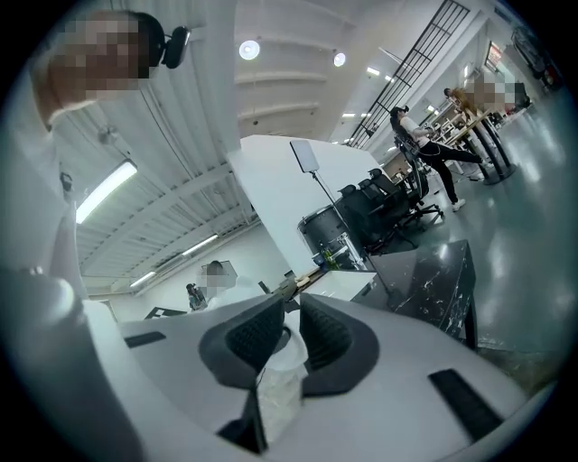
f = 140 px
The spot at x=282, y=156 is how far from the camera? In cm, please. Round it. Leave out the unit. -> 289
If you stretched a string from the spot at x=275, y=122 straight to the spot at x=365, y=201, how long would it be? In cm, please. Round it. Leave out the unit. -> 615
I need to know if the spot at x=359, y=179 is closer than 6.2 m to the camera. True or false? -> True
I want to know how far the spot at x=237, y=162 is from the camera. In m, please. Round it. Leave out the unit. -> 1.74
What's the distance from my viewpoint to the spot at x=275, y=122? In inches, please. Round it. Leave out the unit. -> 218
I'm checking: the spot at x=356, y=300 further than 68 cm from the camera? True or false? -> False
